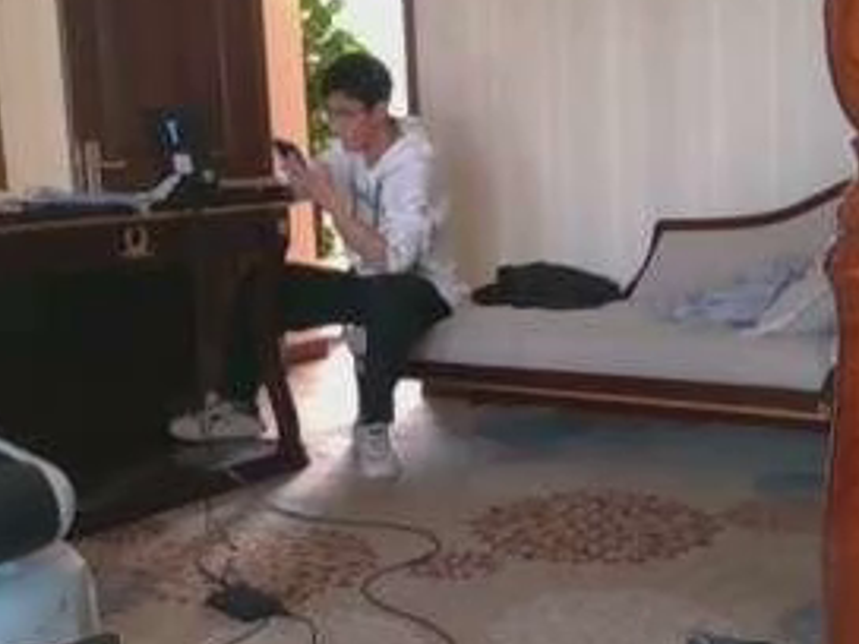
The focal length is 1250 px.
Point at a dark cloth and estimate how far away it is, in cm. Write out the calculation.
Pixel: (528, 285)
Edges: (487, 285), (617, 285)
Size in pixels = 617 − 487 = 130 px
True size ≈ 42.5 cm
Distance = focal length × true size ÷ size in pixels = 1250 × 42.5 ÷ 130 = 408.7 cm
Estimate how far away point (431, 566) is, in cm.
271.6
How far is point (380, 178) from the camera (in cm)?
352.5
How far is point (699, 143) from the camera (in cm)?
386.4
